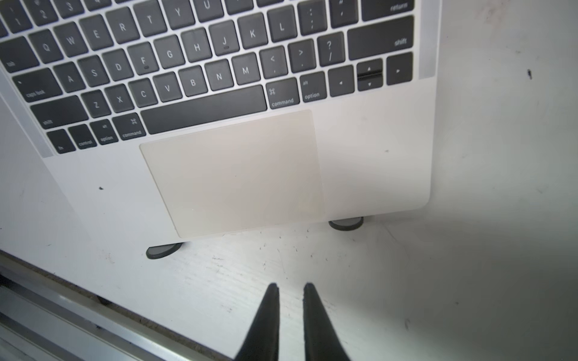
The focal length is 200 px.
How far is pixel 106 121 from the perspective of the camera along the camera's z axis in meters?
0.15

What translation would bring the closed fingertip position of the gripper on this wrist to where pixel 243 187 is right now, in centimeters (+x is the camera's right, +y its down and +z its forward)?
(-3.8, -4.5, 7.1)

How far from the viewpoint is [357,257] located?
0.595ft

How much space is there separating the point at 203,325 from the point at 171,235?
0.269 feet

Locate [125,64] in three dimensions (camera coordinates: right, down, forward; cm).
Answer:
(-10.8, -7.1, 13.4)

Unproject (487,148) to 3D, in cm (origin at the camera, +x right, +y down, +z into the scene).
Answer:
(18.1, -2.6, 18.3)

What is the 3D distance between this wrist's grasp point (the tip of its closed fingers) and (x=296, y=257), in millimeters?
93

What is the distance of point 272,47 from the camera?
0.13 m

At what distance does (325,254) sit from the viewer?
185 millimetres

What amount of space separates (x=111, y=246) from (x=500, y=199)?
0.35 meters

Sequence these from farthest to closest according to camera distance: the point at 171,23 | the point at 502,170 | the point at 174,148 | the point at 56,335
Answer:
the point at 56,335 → the point at 502,170 → the point at 174,148 → the point at 171,23

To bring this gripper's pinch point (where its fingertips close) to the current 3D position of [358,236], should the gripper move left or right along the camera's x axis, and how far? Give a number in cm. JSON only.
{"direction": "right", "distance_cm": 6.4}

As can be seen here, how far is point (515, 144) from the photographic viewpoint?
0.594ft

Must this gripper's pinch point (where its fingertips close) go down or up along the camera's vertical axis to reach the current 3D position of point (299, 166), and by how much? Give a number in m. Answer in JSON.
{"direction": "up", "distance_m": 0.060}

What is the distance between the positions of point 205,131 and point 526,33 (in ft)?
1.04

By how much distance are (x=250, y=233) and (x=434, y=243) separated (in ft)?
0.54

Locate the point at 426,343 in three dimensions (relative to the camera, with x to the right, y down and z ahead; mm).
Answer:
(113, 124, 165)

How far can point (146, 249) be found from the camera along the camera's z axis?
0.19m

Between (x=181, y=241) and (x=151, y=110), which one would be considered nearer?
(x=151, y=110)

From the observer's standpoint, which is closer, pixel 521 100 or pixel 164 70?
pixel 164 70

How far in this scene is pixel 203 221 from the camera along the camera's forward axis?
0.587 feet

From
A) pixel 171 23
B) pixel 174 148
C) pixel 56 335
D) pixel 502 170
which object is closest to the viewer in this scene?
pixel 171 23

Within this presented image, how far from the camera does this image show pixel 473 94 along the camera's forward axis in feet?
0.63

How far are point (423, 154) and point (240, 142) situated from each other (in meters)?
0.14

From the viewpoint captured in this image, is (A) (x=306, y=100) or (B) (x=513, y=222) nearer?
(A) (x=306, y=100)

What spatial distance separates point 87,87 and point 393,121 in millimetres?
217

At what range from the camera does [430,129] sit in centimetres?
14.8
